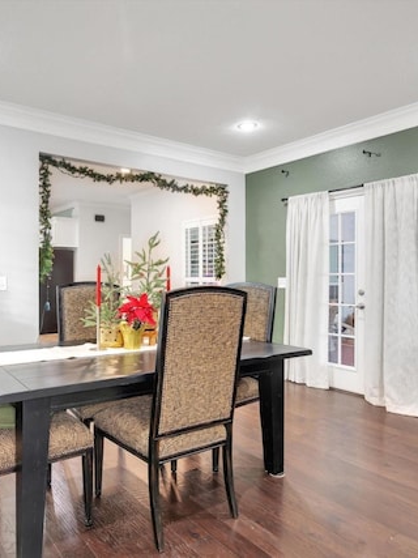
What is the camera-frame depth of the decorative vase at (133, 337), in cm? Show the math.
Opposite edges: (126, 322), (126, 349)
Real span across the line of sight ≈ 15.6 cm
Apparent span = 349 − 322 = 27 px
Focal length ≈ 440 px
Depth = focal length × real span / apparent span = 440 × 15.6 / 27 = 254.2 cm
